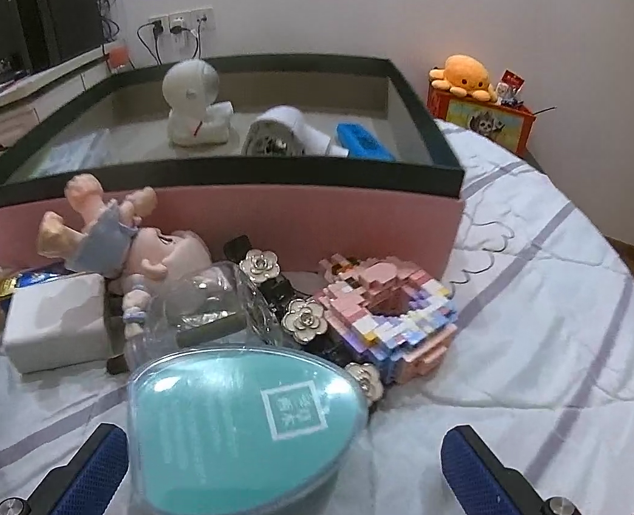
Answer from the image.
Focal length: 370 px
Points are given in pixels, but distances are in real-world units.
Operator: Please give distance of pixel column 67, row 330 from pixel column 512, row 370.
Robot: around 18.6 centimetres
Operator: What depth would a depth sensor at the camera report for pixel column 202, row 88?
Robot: around 24.4 centimetres
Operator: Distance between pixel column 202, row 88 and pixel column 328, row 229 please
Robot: around 16.4 centimetres
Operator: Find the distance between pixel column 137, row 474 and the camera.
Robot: around 7.9 centimetres
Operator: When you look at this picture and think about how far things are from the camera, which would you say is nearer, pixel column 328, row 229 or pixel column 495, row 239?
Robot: pixel column 328, row 229
